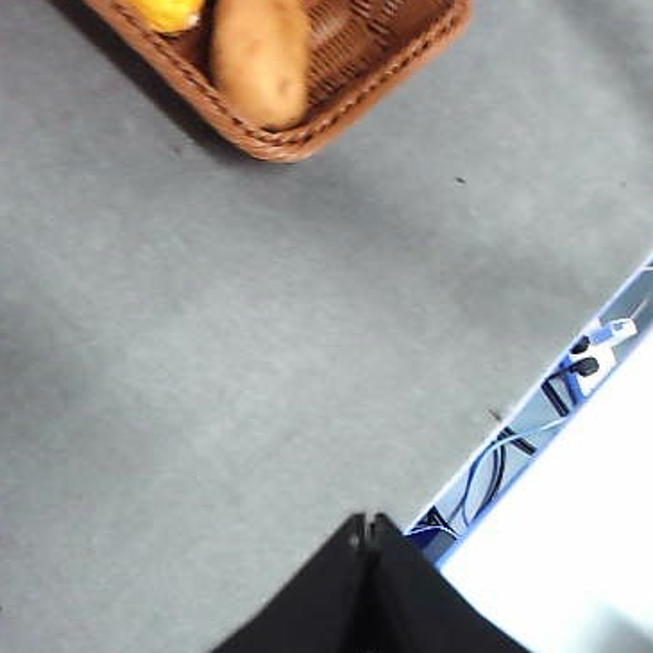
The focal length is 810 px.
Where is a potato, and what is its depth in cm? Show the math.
Location: (260, 34)
Opposite edges: (212, 51), (308, 51)
Span in the image = 308 - 212 = 96 px
Physical span ~ 5.6 cm
Distance from the camera = focal length * physical span / span in the image = 810 * 5.6 / 96 = 47.2 cm
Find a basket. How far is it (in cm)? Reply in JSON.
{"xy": [387, 8], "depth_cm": 52.6}
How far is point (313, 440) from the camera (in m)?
0.452
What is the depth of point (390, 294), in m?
0.494
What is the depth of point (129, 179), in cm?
47.2
